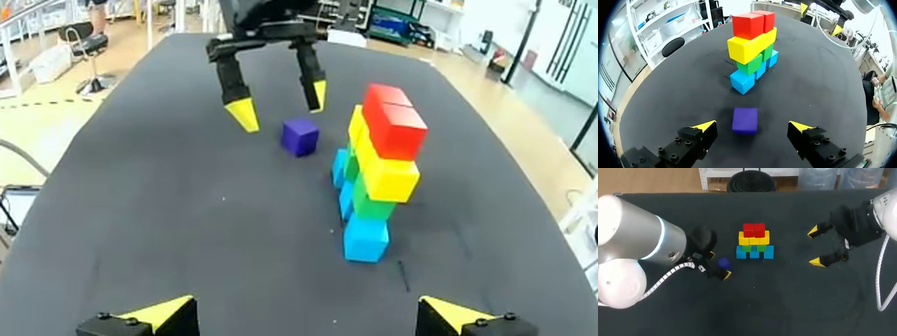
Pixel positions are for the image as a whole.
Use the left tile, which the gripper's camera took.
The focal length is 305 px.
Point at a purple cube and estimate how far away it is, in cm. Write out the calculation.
Pixel: (297, 135)
Endpoints: (300, 118), (300, 157)
Size in pixels = 157 − 118 = 39 px
True size ≈ 4.5 cm
Depth = focal length × true size ÷ size in pixels = 305 × 4.5 ÷ 39 = 35.2 cm
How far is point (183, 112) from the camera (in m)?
0.366
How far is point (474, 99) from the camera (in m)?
2.718
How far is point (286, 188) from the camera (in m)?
0.302
